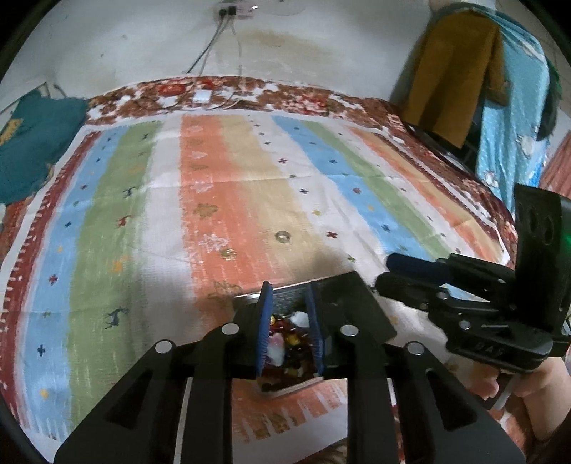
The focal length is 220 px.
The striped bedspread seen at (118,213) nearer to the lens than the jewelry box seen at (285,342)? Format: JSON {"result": false}
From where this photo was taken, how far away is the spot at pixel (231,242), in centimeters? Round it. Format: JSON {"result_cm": 30}
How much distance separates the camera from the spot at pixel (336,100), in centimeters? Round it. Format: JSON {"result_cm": 98}
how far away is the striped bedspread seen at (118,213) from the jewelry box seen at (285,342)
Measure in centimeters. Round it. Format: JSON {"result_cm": 32}
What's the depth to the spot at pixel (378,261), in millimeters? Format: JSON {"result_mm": 337}
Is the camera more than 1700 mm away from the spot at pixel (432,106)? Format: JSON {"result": false}
